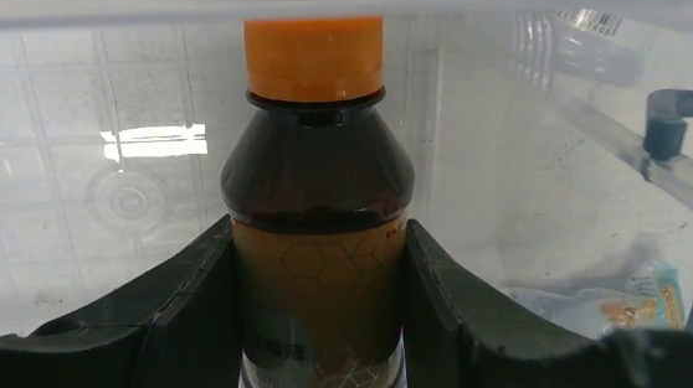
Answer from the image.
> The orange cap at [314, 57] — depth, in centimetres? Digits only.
10.1
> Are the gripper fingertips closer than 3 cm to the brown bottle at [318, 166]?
no
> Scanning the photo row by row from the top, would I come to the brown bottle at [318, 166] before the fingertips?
yes
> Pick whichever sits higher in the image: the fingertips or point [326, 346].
the fingertips
